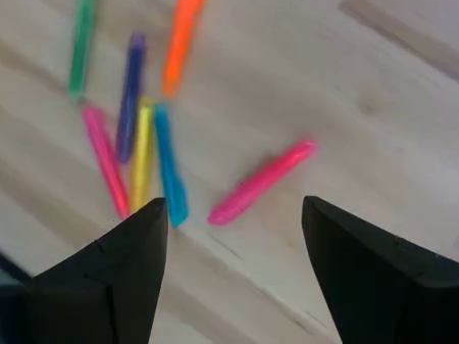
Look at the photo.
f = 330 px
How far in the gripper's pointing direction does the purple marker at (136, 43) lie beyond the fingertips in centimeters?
Around 13.6 centimetres forward.
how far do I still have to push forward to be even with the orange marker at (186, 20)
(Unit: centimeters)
12.1 centimetres more.
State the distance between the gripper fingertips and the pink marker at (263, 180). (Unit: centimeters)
About 10.7 centimetres straight-line.
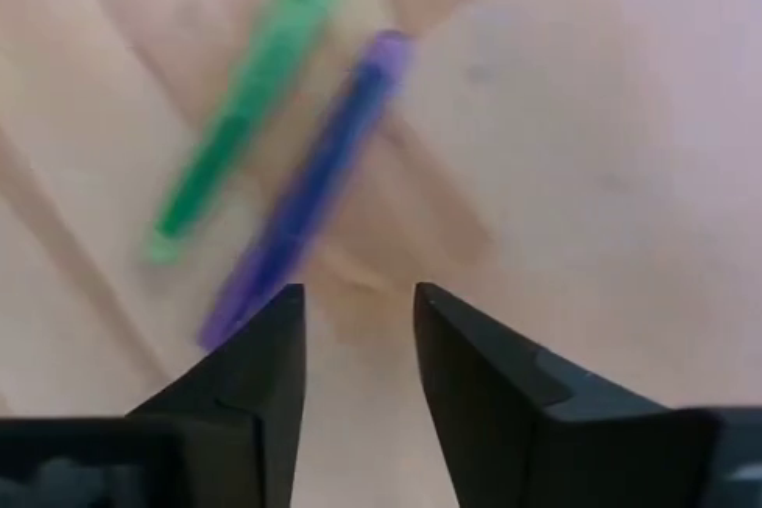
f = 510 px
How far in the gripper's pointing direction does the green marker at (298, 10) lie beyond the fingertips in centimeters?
Around 3.9 centimetres forward.
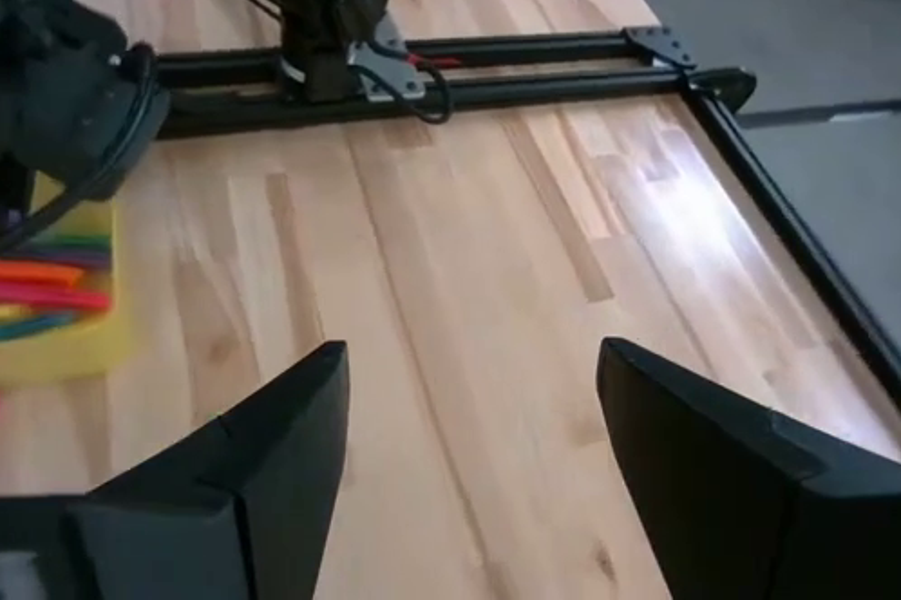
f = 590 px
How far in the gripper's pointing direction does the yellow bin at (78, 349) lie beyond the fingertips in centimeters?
Around 18.6 centimetres forward.
